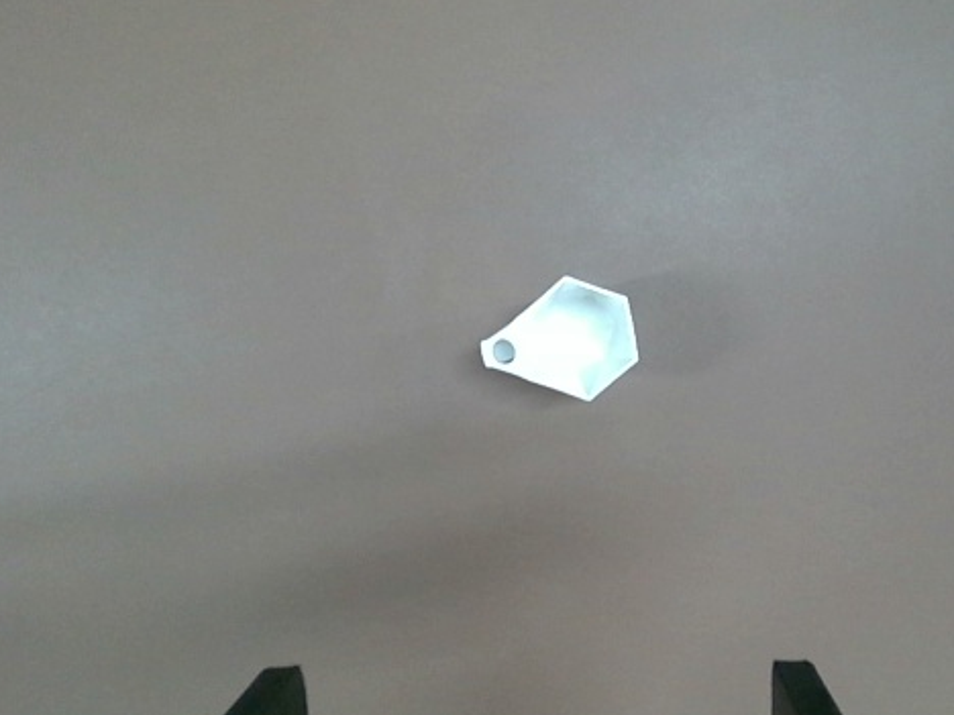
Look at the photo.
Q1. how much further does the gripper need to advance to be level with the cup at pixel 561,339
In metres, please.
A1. 0.433

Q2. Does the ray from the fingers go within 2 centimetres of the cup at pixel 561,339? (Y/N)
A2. N

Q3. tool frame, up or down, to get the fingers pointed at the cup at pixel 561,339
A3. up

